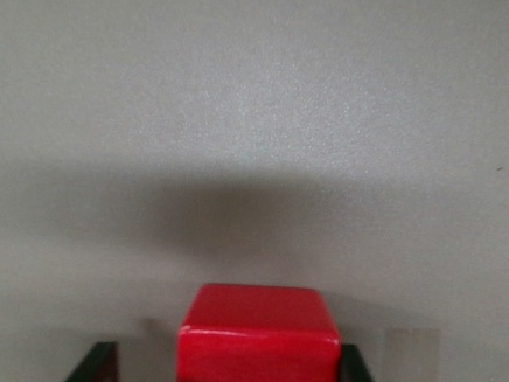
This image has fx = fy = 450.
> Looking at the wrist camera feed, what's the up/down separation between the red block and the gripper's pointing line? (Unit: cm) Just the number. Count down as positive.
-1.7
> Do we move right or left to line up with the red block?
right
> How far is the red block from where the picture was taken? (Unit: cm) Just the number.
13.9
